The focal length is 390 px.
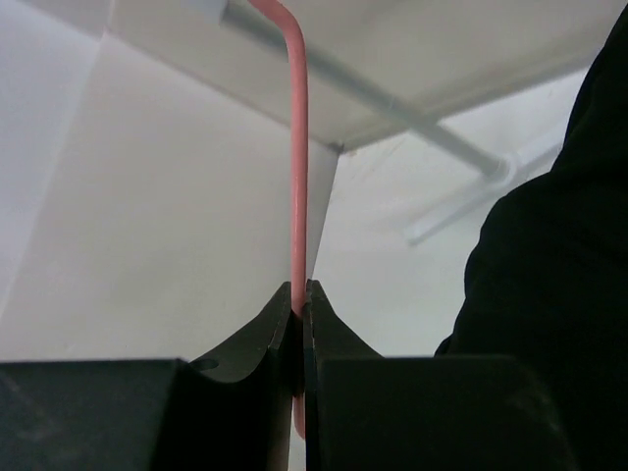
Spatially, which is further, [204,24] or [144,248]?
[144,248]

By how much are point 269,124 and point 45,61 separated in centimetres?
44.9

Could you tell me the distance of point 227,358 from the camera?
7.6 cm

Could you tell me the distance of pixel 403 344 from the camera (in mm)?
622

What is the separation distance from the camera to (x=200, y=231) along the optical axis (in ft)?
2.742

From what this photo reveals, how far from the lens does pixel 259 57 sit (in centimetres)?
70.1

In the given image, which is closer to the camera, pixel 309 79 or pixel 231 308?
pixel 309 79

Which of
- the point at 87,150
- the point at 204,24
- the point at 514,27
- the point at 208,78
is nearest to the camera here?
the point at 514,27

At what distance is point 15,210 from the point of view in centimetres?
65.6

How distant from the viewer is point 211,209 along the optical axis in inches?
33.49

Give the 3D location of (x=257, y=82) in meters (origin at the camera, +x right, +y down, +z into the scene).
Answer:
(-0.119, -0.318, 0.792)

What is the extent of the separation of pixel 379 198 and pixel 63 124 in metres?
0.606

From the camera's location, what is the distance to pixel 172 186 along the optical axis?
0.803 m

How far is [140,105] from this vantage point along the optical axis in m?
0.769

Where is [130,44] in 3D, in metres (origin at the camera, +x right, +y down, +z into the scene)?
(-0.365, -0.381, 0.754)

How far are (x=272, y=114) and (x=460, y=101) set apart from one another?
437mm

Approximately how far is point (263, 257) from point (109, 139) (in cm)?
40.3
